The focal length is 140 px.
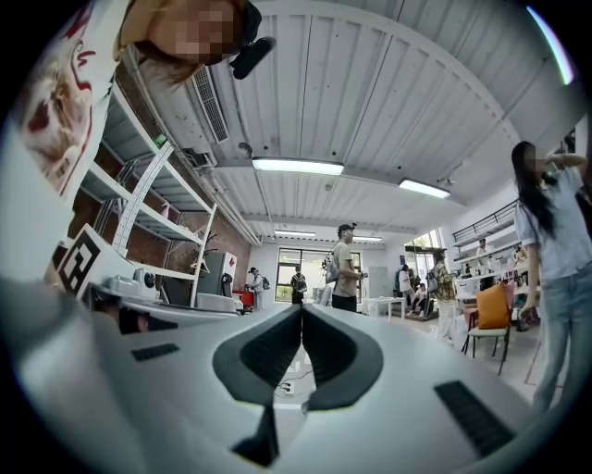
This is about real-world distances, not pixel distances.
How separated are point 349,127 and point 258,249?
4859mm

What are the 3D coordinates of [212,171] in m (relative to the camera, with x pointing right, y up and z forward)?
(-1.418, 1.031, 1.895)

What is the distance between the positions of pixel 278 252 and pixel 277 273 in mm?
811

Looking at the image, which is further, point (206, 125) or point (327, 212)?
point (327, 212)

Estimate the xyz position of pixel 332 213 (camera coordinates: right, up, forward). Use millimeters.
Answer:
(824, 603, 3600)

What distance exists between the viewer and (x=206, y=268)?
191.1 centimetres

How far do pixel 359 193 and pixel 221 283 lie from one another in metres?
3.09

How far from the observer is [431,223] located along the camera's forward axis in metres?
3.45

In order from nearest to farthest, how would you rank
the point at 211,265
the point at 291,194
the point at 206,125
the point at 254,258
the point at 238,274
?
the point at 206,125 → the point at 211,265 → the point at 291,194 → the point at 238,274 → the point at 254,258

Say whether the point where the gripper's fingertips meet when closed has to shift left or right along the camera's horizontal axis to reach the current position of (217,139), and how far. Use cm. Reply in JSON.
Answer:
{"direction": "left", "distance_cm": 104.9}

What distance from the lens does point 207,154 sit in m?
1.66

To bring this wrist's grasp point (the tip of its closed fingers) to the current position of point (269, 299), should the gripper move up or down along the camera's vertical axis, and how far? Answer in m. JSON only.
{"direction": "down", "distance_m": 2.255}

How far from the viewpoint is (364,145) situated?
1.71 m

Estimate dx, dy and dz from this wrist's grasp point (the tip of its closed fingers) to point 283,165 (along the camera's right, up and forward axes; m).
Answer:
(-0.227, 0.993, 1.617)

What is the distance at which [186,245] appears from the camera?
1993mm

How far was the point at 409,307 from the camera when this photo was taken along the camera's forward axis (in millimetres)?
3729

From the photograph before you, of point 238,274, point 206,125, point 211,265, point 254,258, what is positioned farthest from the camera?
point 254,258

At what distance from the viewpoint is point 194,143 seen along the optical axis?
1.36 m

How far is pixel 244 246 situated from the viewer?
4.82 m

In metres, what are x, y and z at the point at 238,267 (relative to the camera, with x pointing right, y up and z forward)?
(-2.056, -1.005, 4.278)

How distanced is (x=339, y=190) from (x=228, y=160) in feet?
7.11

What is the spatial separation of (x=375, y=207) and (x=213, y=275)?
3799mm

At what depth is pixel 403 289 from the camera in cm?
390.4

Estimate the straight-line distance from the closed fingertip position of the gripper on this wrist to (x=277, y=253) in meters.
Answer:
5.27

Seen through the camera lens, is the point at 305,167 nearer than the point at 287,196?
Yes

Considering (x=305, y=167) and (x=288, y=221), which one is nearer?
(x=305, y=167)

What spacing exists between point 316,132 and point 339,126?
305mm
